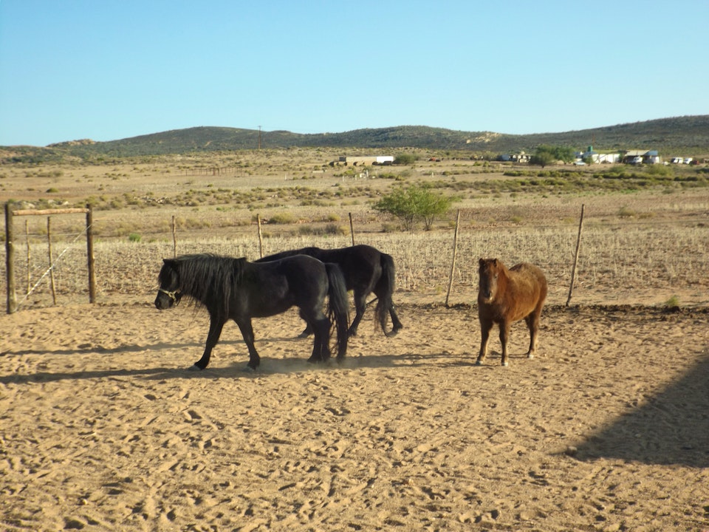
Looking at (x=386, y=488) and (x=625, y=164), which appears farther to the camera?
(x=625, y=164)

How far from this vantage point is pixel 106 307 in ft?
42.1

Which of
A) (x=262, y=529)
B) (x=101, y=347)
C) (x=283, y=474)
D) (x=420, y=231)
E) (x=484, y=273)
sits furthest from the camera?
(x=420, y=231)

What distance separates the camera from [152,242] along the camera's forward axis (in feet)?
75.9

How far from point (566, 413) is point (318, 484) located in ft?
9.14

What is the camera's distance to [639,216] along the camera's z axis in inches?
1119

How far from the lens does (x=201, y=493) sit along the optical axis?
504cm

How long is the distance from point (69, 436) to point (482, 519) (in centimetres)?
396

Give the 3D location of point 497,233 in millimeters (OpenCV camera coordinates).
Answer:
(5067, -1165, 23578)

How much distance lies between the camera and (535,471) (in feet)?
17.4

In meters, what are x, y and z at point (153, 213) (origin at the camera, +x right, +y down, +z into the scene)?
(-11.28, -2.96, 37.28)

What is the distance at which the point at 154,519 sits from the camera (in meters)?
4.67

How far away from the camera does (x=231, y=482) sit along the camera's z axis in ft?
17.1

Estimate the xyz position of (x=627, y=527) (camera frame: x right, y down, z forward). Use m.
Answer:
(1.80, 1.72, 4.39)

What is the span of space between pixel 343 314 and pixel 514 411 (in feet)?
8.55

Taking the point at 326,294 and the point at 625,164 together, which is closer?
the point at 326,294

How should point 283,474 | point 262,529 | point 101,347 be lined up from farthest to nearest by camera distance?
point 101,347
point 283,474
point 262,529

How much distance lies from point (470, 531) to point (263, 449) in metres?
2.15

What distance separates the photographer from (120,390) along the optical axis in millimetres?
7590

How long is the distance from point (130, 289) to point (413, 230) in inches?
568

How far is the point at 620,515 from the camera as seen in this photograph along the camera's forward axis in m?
4.55

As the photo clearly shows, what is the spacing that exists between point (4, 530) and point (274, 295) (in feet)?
13.8
